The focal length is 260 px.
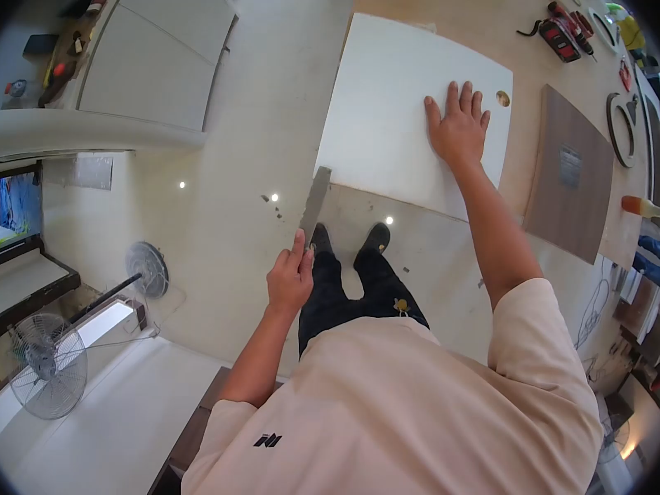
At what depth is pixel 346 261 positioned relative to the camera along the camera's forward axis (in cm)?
123.6

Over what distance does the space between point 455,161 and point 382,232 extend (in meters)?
0.847

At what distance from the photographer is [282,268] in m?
0.428

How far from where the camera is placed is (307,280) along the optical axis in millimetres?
446

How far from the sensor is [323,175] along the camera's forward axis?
0.399 m

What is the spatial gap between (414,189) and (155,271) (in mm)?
1561

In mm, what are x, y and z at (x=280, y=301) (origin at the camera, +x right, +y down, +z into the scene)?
(-85, 93, 428)

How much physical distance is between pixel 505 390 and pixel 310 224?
0.373 meters

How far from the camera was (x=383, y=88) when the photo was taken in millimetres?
367

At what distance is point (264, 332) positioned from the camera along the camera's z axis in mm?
413

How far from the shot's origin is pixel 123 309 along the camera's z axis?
1.294 meters

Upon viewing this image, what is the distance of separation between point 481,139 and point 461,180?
10.1 centimetres

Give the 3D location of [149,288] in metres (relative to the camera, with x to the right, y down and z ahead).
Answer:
(-1.187, 0.270, 1.354)

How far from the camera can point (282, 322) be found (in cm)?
42.1

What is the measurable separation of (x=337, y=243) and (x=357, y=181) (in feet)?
2.710

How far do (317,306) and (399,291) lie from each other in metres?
0.267

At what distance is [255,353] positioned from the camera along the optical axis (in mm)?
383

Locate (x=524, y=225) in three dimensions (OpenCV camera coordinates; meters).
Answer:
(0.416, -0.048, 0.425)
